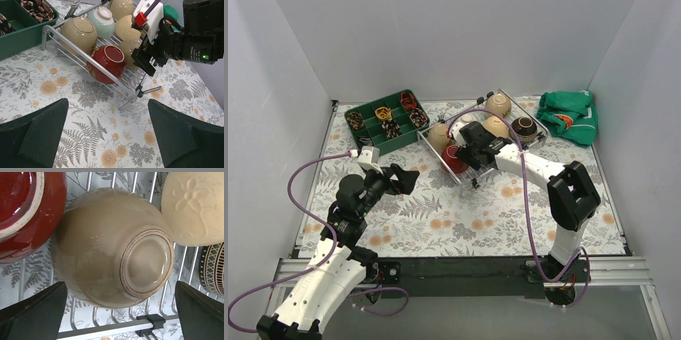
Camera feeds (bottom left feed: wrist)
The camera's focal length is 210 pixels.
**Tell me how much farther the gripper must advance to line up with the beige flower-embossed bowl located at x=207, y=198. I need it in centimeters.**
About 8.9 centimeters.

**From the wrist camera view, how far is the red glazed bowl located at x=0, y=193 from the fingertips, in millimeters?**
About 92 millimeters.

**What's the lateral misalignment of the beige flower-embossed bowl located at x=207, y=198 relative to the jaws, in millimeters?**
Right by 81 millimeters.

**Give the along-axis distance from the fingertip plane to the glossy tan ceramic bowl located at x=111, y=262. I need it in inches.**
About 0.2 inches.

